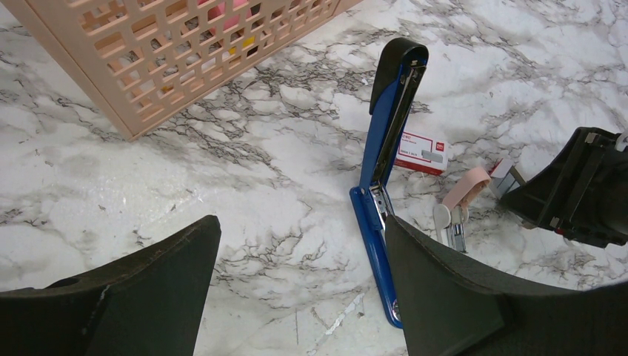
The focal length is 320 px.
Which way must you shift to be aligned with the blue stapler @ column 402, row 64: left or right?
right
Is the blue stapler @ column 402, row 64 still farther away than 20 cm along the line the tool tip is pointing?
no
